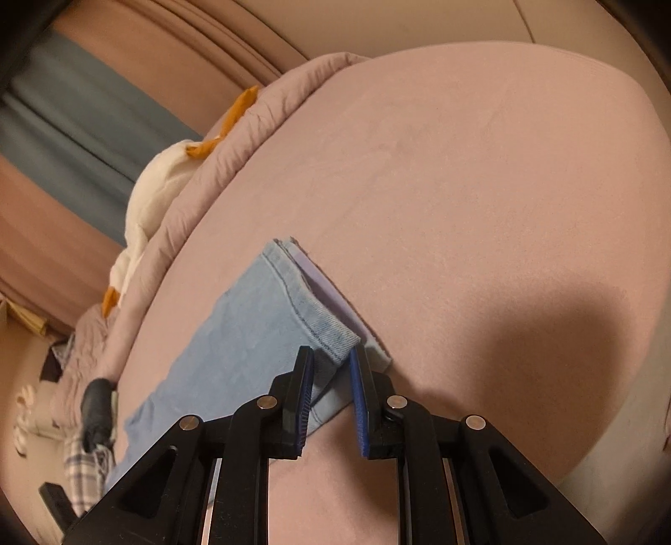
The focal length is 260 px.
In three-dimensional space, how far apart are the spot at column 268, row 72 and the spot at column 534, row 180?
149.3 centimetres
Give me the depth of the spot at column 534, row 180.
11.5 centimetres
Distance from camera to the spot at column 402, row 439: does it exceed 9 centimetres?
no
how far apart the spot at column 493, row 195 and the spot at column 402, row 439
14.5 centimetres
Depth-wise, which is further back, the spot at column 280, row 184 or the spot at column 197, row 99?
the spot at column 197, row 99
